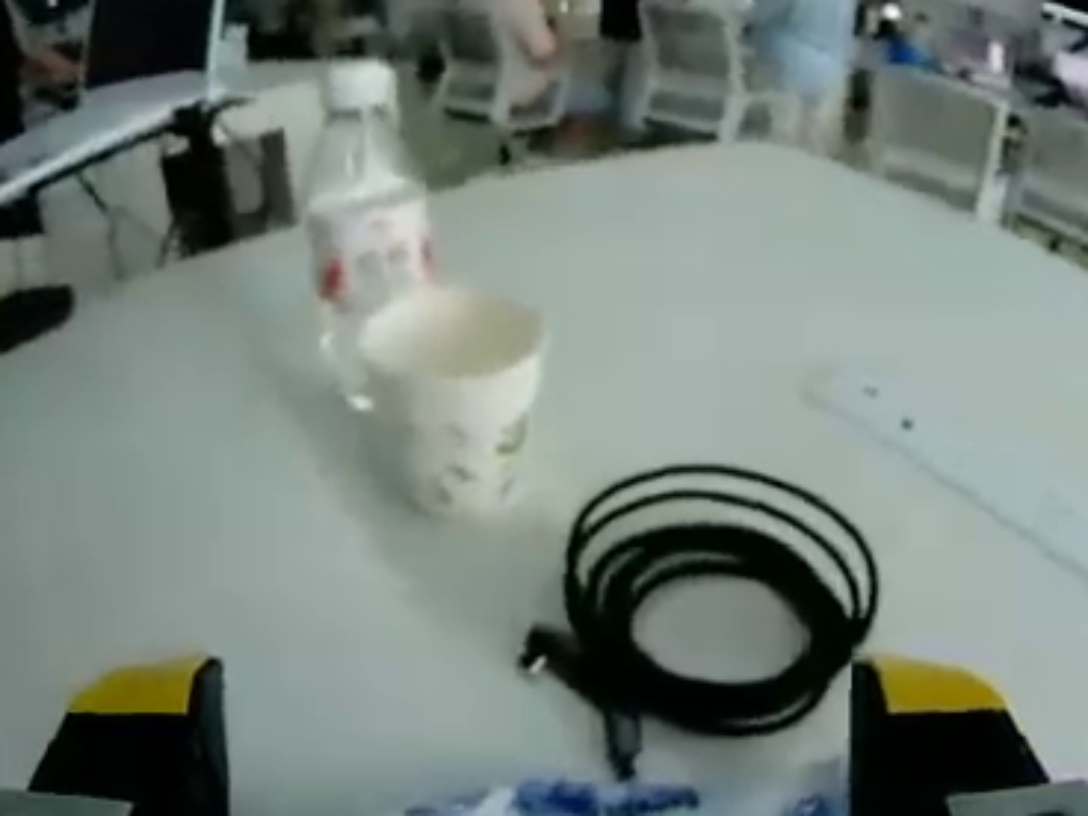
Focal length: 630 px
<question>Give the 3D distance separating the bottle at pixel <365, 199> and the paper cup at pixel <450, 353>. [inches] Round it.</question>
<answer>~3 inches.</answer>
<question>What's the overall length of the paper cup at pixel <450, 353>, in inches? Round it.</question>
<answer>~4 inches.</answer>
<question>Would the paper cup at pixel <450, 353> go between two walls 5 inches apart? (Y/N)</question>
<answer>Y.</answer>
